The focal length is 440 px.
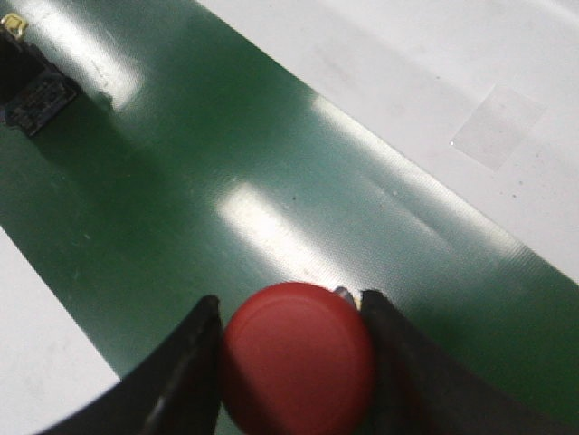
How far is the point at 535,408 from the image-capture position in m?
0.154

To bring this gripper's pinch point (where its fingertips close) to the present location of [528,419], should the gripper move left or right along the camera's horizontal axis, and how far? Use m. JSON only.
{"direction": "right", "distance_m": 0.031}

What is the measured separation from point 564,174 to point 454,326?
130 mm

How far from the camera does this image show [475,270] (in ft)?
0.556

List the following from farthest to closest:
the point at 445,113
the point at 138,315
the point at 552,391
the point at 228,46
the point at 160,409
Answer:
the point at 445,113 → the point at 228,46 → the point at 138,315 → the point at 552,391 → the point at 160,409

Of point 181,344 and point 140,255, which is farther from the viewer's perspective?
point 140,255

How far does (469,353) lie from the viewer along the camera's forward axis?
162 millimetres

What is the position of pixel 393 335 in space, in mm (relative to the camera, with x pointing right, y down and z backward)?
(21, 26, -90)

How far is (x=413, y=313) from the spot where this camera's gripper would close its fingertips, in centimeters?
7.0

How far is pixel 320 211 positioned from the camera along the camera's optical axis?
7.39 inches

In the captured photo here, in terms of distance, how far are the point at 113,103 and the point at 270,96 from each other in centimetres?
8.0

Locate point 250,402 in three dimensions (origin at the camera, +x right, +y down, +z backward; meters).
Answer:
(-0.008, 0.042, -0.097)

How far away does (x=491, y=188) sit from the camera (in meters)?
0.245

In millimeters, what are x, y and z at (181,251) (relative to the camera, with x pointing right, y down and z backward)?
(-46, 19, -194)

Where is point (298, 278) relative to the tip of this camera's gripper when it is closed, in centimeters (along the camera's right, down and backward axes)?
(0.2, -0.3, -6.5)

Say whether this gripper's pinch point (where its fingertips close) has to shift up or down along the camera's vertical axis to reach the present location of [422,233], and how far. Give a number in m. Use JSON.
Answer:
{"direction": "up", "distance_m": 0.022}

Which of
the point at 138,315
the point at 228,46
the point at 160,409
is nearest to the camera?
the point at 160,409

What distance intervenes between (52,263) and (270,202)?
104 millimetres

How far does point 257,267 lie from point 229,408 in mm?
90

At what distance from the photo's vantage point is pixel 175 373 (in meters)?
0.079

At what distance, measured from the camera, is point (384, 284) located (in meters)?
0.175

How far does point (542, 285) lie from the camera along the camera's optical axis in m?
0.163

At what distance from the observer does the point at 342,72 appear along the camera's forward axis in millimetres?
281

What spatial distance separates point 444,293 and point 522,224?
9.7 centimetres

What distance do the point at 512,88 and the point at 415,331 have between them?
0.216m

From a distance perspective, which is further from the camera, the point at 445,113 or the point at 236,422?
the point at 445,113
